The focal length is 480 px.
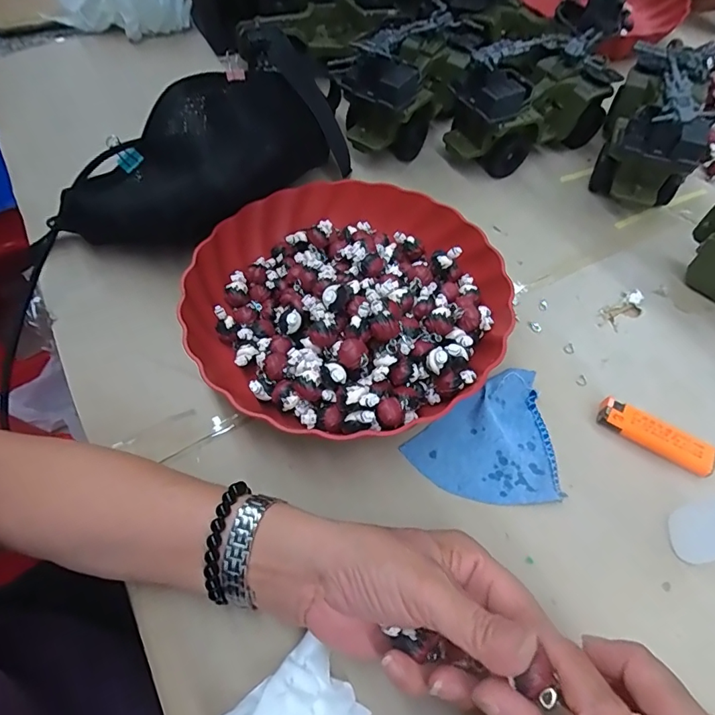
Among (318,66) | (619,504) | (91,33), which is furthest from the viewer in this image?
(91,33)

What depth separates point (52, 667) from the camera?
1.006ft

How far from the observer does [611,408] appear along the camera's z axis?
353 mm

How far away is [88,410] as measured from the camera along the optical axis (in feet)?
1.20

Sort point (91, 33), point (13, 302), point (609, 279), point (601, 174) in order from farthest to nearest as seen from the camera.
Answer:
1. point (13, 302)
2. point (91, 33)
3. point (601, 174)
4. point (609, 279)

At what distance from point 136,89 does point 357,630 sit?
767 mm

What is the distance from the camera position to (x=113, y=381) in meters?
0.38

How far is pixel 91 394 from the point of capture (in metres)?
0.38

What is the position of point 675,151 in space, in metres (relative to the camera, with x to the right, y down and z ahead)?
(0.282, -0.183, 0.422)

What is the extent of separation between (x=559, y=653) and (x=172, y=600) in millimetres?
219

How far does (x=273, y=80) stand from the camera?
0.46 metres

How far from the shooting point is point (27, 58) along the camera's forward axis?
1.937 feet

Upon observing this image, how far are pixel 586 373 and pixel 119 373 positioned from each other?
0.38 m

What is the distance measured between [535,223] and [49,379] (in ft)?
3.25

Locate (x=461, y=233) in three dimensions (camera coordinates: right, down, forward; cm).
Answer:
(8.8, -10.5, 40.2)

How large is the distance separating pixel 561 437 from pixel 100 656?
1.160 feet

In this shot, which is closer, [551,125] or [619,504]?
[619,504]

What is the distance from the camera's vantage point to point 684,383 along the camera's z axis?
1.263 feet

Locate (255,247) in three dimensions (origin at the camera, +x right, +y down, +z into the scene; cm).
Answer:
(-8.9, -9.6, 41.3)

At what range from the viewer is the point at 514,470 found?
1.085 feet

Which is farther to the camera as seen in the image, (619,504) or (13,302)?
(13,302)

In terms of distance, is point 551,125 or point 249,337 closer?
point 249,337

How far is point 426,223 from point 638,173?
220 millimetres
